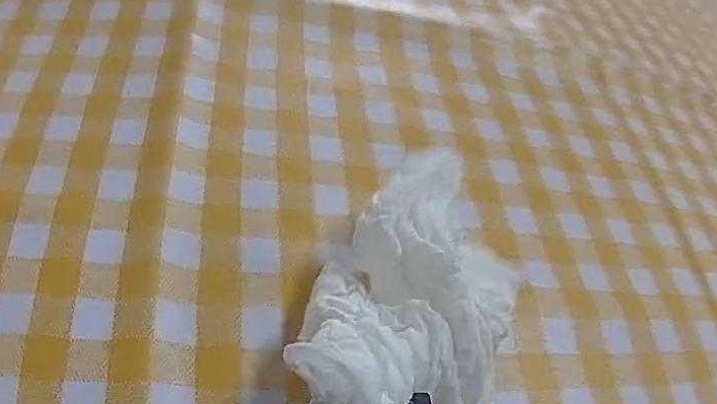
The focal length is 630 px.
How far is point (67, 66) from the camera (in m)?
0.192
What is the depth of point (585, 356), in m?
0.170
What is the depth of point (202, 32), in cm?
22.0
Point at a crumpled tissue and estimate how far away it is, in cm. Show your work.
Pixel: (406, 307)
Endpoints: (310, 292), (493, 376)
Size in the image = √((493 − 310)² + (376 − 292)²) = 201 px
Actual size ≈ 4.5 cm
Distance = focal length × actual size / size in the image = 630 × 4.5 / 201 = 14.1 cm
